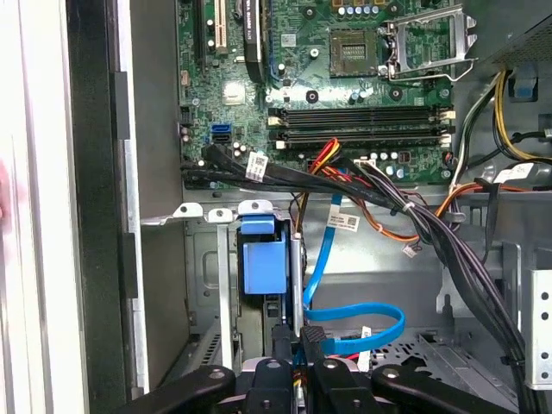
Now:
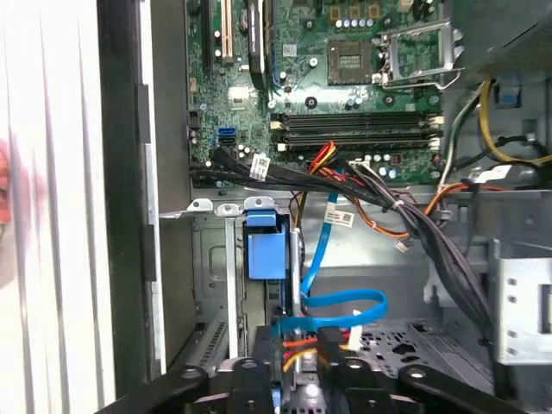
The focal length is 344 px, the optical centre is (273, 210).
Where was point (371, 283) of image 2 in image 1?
[377, 290]
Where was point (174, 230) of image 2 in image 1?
[163, 236]
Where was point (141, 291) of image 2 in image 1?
[120, 309]
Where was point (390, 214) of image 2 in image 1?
[398, 217]
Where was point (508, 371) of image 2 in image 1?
[537, 395]
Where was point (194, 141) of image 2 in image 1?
[186, 138]
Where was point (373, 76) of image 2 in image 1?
[379, 67]
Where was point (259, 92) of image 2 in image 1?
[256, 86]
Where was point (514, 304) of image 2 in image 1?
[546, 320]
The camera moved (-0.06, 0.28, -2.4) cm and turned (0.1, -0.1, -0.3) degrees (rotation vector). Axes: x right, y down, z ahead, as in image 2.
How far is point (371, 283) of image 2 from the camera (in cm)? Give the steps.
Same point in image 1: (377, 290)
Lens distortion: small
Corrected for the turn = (377, 290) rotated by (-0.1, 0.1, 0.3) degrees = (377, 291)
Shift in y = 291 − 283 = 8 px, too small to triangulate
Depth ≈ 35.4 cm
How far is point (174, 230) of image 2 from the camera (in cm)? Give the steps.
Same point in image 1: (163, 236)
Lens distortion: small
Corrected for the turn = (163, 236) rotated by (-0.1, 0.1, 0.3) degrees = (164, 236)
Shift in x = 164 − 174 = -10 px
Pixels from centre = 164 − 273 = -109 px
Depth = (focal length × move right − pixels from centre × move ahead) / shift = (344 × (-0.06) − (-109) × (-2.4)) / (-10) = (-20.64 − 261.6) / (-10) = -282.24 / (-10) = 28.2 cm
